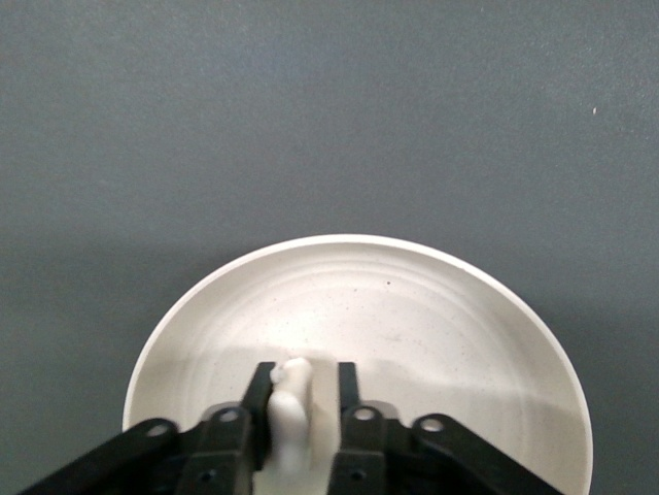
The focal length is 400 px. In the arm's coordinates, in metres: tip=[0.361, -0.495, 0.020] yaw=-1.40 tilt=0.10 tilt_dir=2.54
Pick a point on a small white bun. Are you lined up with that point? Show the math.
Small white bun: pixel (291, 413)
Going straight down, the gripper lands at: (307, 403)
Offset right in the picture ≈ -0.001 m
Offset up in the picture ≈ 0.014 m (measured parallel to the ground, though from here the point appears below the landing spot)
Picture right, in the arm's axes = (cos(yaw), sin(yaw)) = (cos(-1.40), sin(-1.40)) = (0.170, -0.985)
Picture up, in the arm's axes = (-sin(yaw), cos(yaw)) = (0.985, 0.170)
Move = offset right × picture right + offset up × picture up = -0.001 × (0.170, -0.985) + 0.014 × (0.985, 0.170) = (0.014, 0.003) m
Target = tip + move = (0.361, -0.495) + (0.014, 0.003) = (0.375, -0.492) m
Length of the move = √(0.014² + 0.003²) = 0.014 m
Lined up (within 0.02 m)? 0.014 < 0.02, so yes
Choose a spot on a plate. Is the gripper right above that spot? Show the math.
Plate: pixel (432, 309)
Going straight down, the gripper lands at: (307, 403)
Offset right in the picture ≈ 0.054 m
Offset up in the picture ≈ 0.034 m
Picture right, in the arm's axes = (cos(yaw), sin(yaw)) = (cos(-1.40), sin(-1.40)) = (0.170, -0.985)
Picture up, in the arm's axes = (-sin(yaw), cos(yaw)) = (0.985, 0.170)
Move = offset right × picture right + offset up × picture up = 0.054 × (0.170, -0.985) + 0.034 × (0.985, 0.170) = (0.043, -0.047) m
Target = tip + move = (0.361, -0.495) + (0.043, -0.047) = (0.404, -0.542) m
Length of the move = √(0.043² + (-0.047)²) = 0.064 m
Lined up (within 0.02 m)? 0.064 ≥ 0.02, so no
